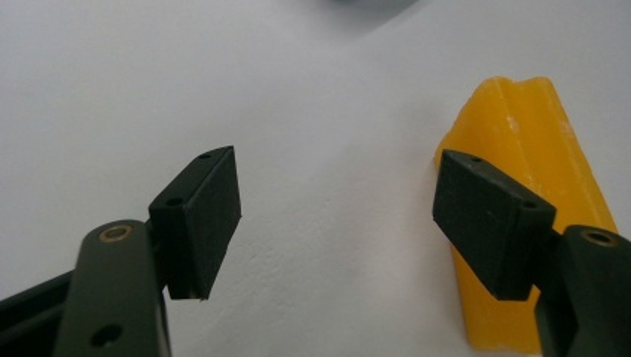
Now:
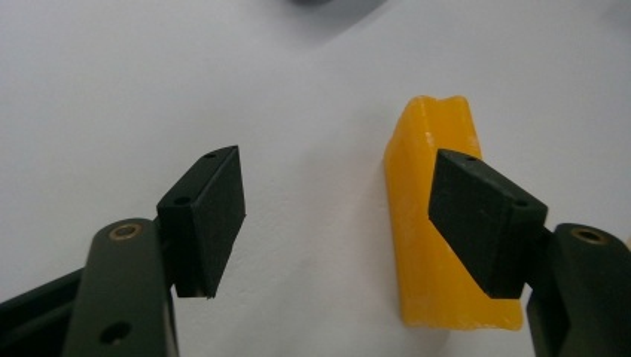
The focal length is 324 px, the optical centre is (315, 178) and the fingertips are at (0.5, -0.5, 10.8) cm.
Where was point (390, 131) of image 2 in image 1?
[448, 124]
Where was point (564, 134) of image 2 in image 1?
out of view
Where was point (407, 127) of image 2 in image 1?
[478, 113]
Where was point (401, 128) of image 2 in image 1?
[467, 116]
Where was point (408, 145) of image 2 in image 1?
[481, 133]
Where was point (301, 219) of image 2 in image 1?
[344, 223]
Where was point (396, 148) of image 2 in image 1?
[461, 139]
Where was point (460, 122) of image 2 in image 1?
[546, 106]
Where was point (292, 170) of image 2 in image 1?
[331, 169]
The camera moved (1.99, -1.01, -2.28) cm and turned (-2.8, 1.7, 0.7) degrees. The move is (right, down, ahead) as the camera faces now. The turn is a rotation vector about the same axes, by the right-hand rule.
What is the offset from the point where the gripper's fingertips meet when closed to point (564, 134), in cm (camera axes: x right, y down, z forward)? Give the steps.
In image 1: out of view, so can't triangulate
Depth by eye ≈ 23.8 cm
Right of the camera ≈ 18.5 cm
Down from the camera ≈ -3.3 cm
From the fingertips = (right, down, depth) − fingertips = (18.5, -3.3, 23.8) − (0.5, -0.5, 10.8) = (18.0, -2.8, 13.0) cm
Between the fingers? no
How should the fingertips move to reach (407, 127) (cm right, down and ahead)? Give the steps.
In image 1: (478, 113)
Lens distortion: small
Without the rotation = (478, 113) rotated by (2.8, -1.7, -0.7) degrees = (467, 95)
Shift in x = 467 − 407 = 60 px
Pixels from centre = 467 − 315 = 152 px
Depth = (focal length × move right − pixels from centre × move ahead) ÷ shift = (324 × 1.99 − 152 × (-2.28)) ÷ 60 = (644.76 − (-346.56)) ÷ 60 = 991.32 ÷ 60 = 16.5 cm
Right of the camera = (x − centre x) × depth ÷ focal length = (407 − 315) × 16.5 ÷ 324 = 4.7 cm
Down from the camera = (y − centre y) × depth ÷ focal length = (127 − 178) × 16.5 ÷ 324 = -2.6 cm
From the fingertips = (right, down, depth) − fingertips = (4.7, -2.6, 16.5) − (0.5, -0.5, 10.8) = (4.2, -2.1, 5.7) cm
Between the fingers? no
